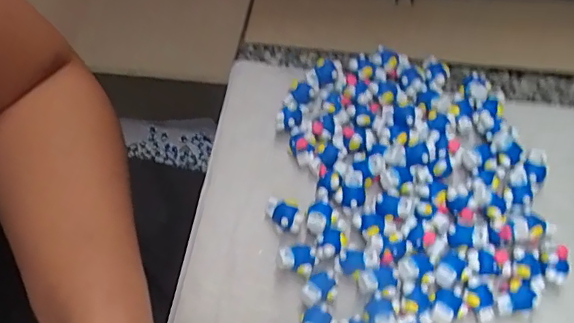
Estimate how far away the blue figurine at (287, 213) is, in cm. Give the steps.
Edges: (266, 216), (303, 216)
Real size ≈ 1.9 cm
Size in the image = 303 - 266 = 37 px
Focal length ≈ 500 px
Depth = focal length · real size / size in the image = 500 · 1.9 / 37 = 25.7 cm
